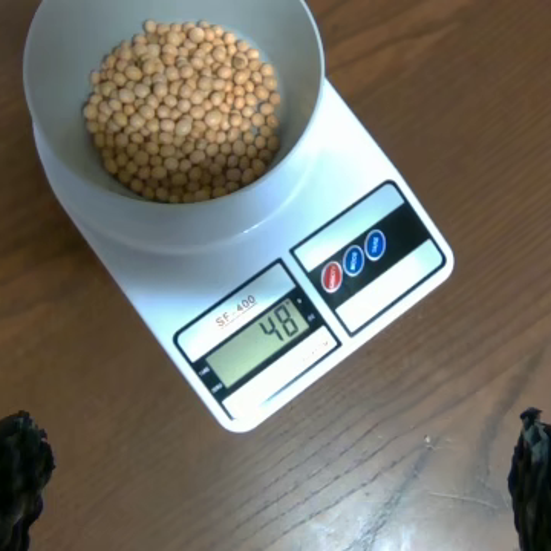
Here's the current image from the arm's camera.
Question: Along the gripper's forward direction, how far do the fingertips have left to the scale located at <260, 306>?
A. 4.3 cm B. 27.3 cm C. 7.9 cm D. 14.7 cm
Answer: D

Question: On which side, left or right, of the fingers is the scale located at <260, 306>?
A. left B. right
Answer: A

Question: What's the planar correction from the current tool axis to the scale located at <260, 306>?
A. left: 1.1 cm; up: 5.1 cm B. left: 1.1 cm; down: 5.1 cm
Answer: B

